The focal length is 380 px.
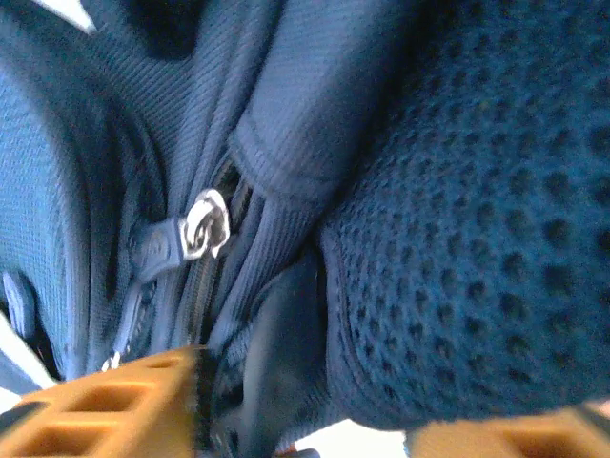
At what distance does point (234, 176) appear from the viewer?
0.088 m

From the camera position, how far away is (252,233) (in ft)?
0.297

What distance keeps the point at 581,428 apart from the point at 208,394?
2.81 inches

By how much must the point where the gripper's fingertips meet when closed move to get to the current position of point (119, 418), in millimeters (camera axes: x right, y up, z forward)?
(-30, 3, -34)

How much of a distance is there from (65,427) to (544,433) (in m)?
0.075

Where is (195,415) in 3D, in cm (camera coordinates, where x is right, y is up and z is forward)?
(-2.3, -4.0, 7.9)

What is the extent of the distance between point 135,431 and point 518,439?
0.194 ft

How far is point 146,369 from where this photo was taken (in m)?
0.075

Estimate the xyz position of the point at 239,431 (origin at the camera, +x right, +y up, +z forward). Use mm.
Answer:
(-14, -45, 82)

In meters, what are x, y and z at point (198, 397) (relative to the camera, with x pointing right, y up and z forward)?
(-0.023, -0.037, 0.081)

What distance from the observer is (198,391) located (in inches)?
3.20

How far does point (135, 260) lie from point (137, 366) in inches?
1.58

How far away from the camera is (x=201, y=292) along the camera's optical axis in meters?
0.097

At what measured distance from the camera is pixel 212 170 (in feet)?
0.295

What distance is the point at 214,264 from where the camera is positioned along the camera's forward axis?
9.6cm

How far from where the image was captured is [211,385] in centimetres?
8.7

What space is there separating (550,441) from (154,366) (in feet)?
0.236

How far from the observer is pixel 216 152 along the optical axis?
8.9cm
